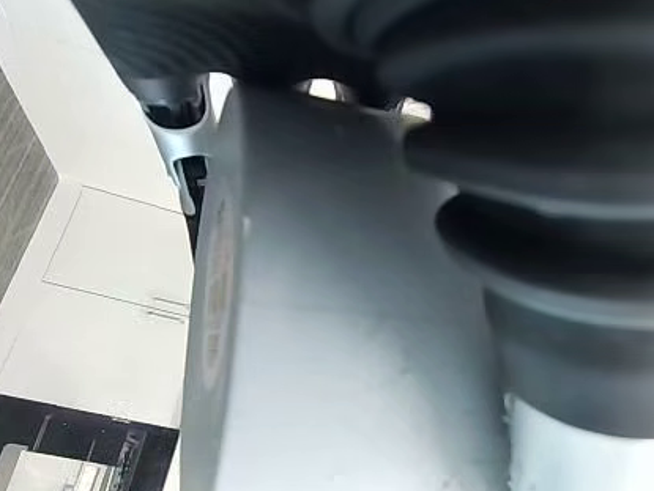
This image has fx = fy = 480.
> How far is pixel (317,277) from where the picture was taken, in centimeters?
7.3cm
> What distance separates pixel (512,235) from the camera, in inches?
2.3in
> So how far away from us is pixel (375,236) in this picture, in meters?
0.077m
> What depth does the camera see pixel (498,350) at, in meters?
0.069m
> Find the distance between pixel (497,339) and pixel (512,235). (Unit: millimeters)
18mm
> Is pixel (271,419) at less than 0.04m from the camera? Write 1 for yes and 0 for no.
0
